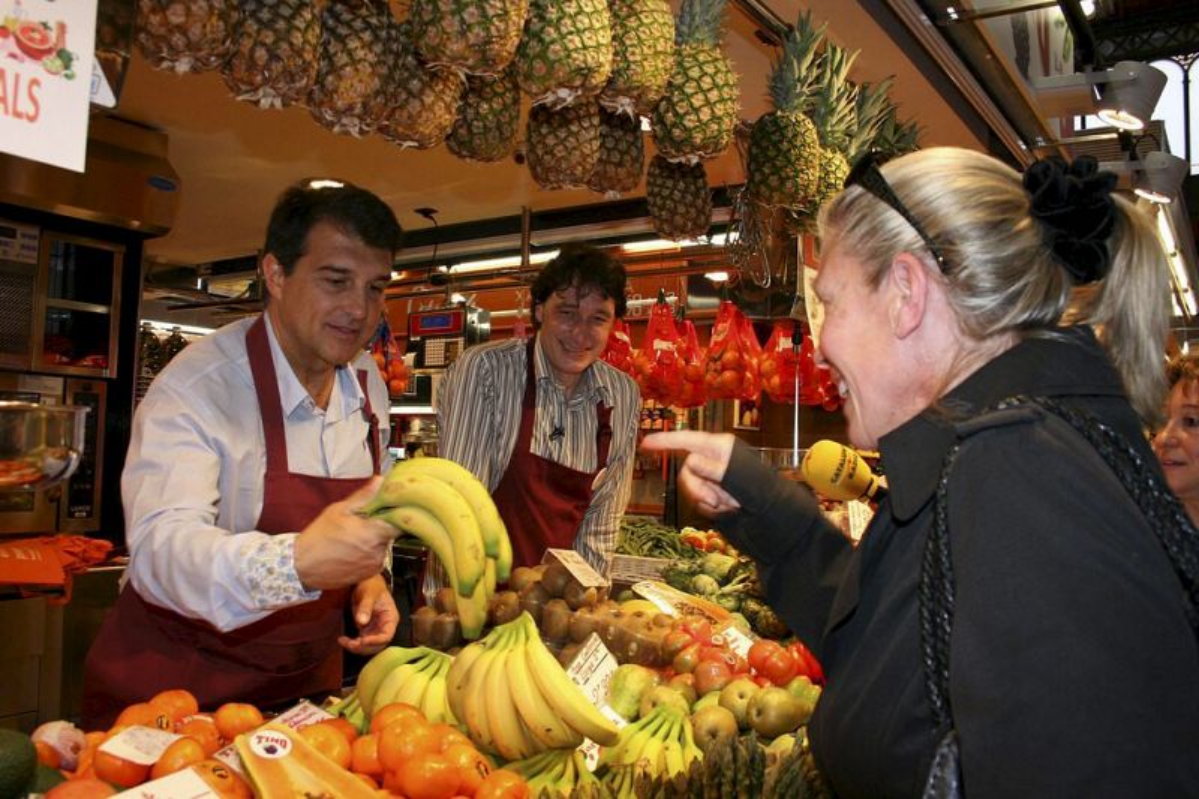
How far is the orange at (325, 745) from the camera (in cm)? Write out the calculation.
Endpoints: (299, 729), (349, 765)
Real size ~ 11.9 cm
Size in pixels = sqrt((349 - 299)**2 + (765 - 729)**2) = 62 px
Focal length ~ 910 px
Distance = focal length * real size / size in pixels = 910 * 11.9 / 62 = 174.7 cm
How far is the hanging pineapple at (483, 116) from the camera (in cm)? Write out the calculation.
Endpoints: (483, 77), (483, 162)
Real size ~ 24.2 cm
Size in pixels = 162 - 77 = 85 px
Distance = focal length * real size / size in pixels = 910 * 24.2 / 85 = 259.1 cm
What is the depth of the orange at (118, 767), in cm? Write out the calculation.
Endpoints: (92, 759), (149, 778)
Real size ~ 10.3 cm
Size in pixels = sqrt((149 - 92)**2 + (778 - 759)**2) = 60 px
Distance = focal length * real size / size in pixels = 910 * 10.3 / 60 = 156.2 cm
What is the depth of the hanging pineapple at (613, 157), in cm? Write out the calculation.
Endpoints: (626, 112), (611, 196)
Real size ~ 27.3 cm
Size in pixels = sqrt((626 - 611)**2 + (196 - 112)**2) = 85 px
Distance = focal length * real size / size in pixels = 910 * 27.3 / 85 = 292.3 cm
